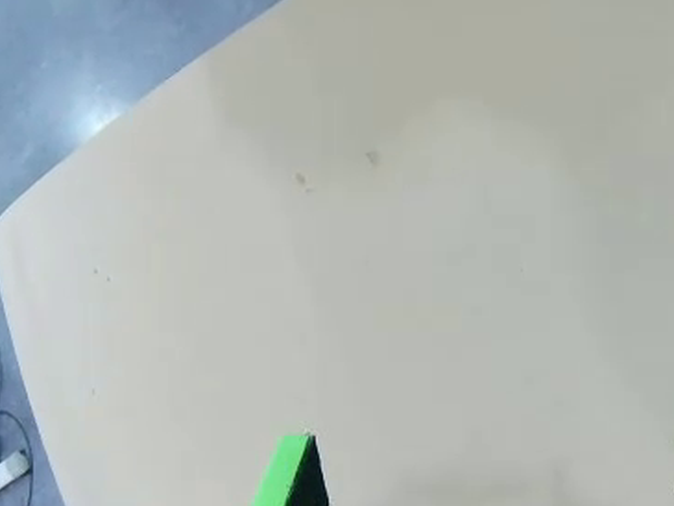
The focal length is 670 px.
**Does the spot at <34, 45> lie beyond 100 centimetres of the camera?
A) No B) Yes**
B) Yes

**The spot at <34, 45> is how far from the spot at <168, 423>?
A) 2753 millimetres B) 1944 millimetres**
B) 1944 millimetres

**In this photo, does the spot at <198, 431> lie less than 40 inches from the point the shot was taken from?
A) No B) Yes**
B) Yes

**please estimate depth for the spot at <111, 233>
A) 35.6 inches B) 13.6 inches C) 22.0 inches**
C) 22.0 inches

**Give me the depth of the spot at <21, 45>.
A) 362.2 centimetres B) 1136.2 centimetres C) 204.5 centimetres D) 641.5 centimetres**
C) 204.5 centimetres

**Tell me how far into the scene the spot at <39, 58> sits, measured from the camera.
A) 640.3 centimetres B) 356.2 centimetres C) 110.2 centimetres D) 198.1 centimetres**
D) 198.1 centimetres

